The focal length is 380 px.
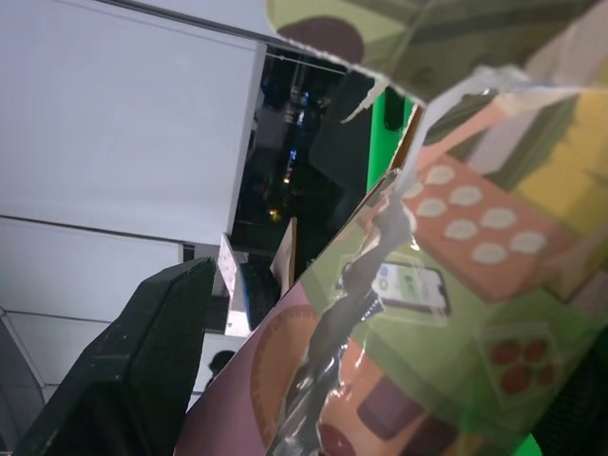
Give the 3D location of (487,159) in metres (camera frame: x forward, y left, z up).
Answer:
(0.051, -0.025, 0.009)

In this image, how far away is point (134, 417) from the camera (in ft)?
0.199

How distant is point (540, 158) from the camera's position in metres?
0.048

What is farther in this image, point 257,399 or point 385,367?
point 257,399

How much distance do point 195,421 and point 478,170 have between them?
2.83 inches

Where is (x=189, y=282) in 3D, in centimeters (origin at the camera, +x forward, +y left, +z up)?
(8.3, 2.5, -1.2)

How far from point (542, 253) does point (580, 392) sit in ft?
0.103

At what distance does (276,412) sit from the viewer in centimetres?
6.9

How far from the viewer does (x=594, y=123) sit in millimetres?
46

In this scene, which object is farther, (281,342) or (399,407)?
(281,342)

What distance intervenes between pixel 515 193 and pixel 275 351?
0.049 metres

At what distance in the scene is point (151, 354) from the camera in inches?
2.57

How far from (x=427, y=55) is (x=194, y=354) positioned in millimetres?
74

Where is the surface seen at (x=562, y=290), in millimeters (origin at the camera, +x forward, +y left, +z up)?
(49, -34, -8)

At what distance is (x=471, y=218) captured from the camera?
51 millimetres

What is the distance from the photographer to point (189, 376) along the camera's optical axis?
80 millimetres

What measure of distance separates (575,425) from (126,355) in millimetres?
74

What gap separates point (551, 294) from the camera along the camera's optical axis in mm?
49

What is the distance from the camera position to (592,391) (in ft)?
0.200

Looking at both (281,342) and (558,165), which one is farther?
(281,342)

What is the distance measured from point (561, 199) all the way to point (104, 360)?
0.071 metres
